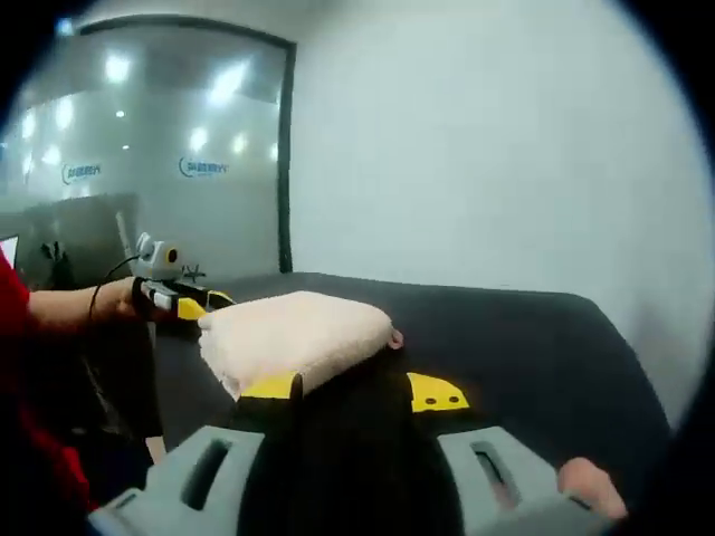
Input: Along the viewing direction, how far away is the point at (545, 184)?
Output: 416 mm
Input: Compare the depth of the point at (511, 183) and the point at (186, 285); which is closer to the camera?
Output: The point at (186, 285)
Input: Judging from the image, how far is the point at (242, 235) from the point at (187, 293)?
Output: 814 mm
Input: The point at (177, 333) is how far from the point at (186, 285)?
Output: 88 mm
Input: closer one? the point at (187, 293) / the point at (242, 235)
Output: The point at (187, 293)
